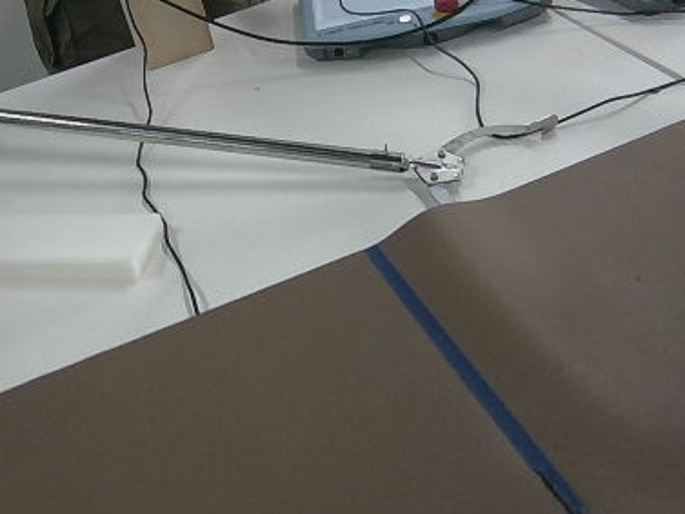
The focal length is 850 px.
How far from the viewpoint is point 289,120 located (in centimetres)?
91.0

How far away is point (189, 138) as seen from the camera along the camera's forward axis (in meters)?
0.830

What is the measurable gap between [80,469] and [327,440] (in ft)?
0.454

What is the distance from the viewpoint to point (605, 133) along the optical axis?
31.52 inches

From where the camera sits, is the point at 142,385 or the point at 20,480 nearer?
the point at 20,480

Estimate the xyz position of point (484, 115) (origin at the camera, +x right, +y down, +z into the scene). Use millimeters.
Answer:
(141, -142, 851)

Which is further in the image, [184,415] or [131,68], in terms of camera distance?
[131,68]

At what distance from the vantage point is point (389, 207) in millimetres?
773

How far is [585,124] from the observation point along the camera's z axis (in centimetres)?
81.4

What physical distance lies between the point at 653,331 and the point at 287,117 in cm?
52.8

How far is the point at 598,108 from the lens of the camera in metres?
0.831

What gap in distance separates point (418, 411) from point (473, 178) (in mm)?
363

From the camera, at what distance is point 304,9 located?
3.464ft

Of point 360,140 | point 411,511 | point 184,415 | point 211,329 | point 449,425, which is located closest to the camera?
point 411,511

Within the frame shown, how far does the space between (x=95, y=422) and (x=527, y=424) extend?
0.794ft

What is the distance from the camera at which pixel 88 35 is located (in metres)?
1.395

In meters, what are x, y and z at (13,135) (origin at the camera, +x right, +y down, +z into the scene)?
(-0.401, -0.148, 0.999)

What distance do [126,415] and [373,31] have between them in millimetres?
620

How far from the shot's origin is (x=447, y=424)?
45.2cm

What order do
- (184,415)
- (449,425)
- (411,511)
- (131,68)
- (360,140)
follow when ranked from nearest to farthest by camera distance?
(411,511)
(449,425)
(184,415)
(360,140)
(131,68)

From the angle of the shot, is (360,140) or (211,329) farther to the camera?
(360,140)

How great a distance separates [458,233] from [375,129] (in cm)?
33.0

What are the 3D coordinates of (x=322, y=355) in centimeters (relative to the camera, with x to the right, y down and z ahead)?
(-1.2, 5.7, 50.1)
